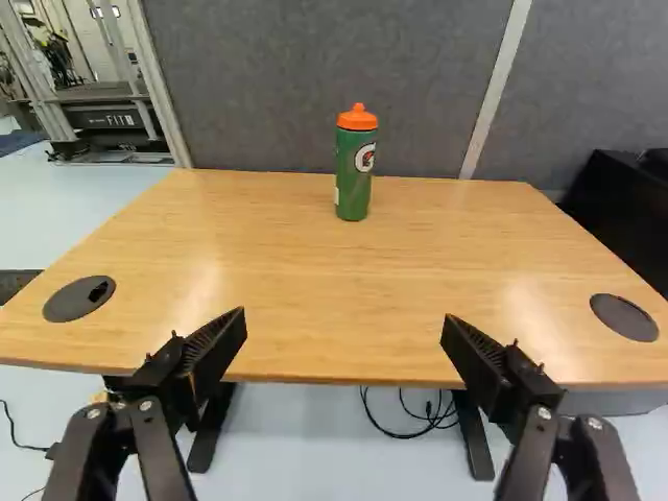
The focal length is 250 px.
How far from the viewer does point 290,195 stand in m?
0.63

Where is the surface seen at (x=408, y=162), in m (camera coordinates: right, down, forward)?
(0.197, -0.296, 0.745)

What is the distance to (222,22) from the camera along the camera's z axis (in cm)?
53.9

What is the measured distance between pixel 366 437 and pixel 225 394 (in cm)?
51.5

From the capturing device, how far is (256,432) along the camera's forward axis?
2.678 feet

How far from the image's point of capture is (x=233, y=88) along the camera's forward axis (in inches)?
24.56

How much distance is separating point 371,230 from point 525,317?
30.1cm

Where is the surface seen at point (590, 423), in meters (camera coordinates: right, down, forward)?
(0.099, 0.065, 0.096)

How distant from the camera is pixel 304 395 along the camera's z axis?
2.990 ft

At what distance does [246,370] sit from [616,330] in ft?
1.67

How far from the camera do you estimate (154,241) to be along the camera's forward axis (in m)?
0.47

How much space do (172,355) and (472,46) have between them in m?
0.80

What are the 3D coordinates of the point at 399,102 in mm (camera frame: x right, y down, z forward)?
(147, -413, 645)

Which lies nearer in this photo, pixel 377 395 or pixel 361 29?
pixel 361 29

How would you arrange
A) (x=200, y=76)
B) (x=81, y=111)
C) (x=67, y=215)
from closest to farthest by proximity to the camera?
(x=200, y=76), (x=67, y=215), (x=81, y=111)

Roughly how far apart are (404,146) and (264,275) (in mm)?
561

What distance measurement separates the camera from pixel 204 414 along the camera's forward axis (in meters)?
0.83

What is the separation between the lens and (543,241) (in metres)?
0.51

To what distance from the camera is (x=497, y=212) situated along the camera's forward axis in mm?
599

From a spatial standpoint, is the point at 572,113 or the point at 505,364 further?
the point at 572,113

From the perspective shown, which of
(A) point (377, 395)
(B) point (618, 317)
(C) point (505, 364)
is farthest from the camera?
(A) point (377, 395)

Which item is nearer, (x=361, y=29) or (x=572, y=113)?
(x=361, y=29)

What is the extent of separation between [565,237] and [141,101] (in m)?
3.12
